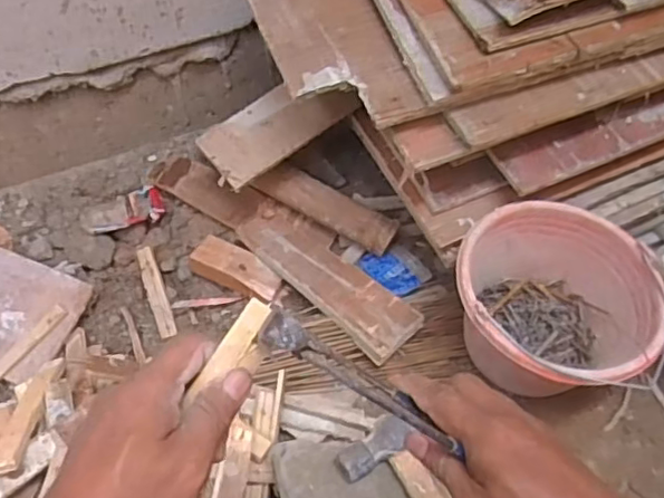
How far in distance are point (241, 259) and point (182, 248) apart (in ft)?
0.380

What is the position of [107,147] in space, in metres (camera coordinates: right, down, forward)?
(-0.372, -0.167, 1.095)

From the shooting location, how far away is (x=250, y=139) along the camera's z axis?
978mm

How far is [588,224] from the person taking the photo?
2.897 ft

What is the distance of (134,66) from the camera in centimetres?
100.0

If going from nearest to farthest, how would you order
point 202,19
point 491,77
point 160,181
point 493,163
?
point 491,77 → point 493,163 → point 202,19 → point 160,181

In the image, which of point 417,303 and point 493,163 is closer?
point 493,163

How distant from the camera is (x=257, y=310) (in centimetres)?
34.0

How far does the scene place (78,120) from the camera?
1.032m

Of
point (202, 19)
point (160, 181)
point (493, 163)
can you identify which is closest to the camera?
point (493, 163)

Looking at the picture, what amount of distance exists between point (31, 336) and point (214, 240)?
29.3 cm

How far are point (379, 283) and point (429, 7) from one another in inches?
15.57

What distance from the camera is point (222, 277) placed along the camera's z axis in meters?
1.005

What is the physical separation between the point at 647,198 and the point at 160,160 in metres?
0.769

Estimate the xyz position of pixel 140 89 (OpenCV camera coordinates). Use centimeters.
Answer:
(-30.2, -25.0, 103.9)

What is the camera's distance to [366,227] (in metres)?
1.006

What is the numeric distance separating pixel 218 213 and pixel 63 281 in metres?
0.260

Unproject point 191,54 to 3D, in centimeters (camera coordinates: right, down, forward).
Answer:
(-21.9, -30.3, 103.0)

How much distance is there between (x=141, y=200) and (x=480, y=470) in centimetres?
84.0

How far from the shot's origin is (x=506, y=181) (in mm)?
899

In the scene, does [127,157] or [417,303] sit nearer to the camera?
[417,303]

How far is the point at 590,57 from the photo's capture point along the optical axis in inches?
32.57

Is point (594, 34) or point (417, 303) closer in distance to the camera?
point (594, 34)
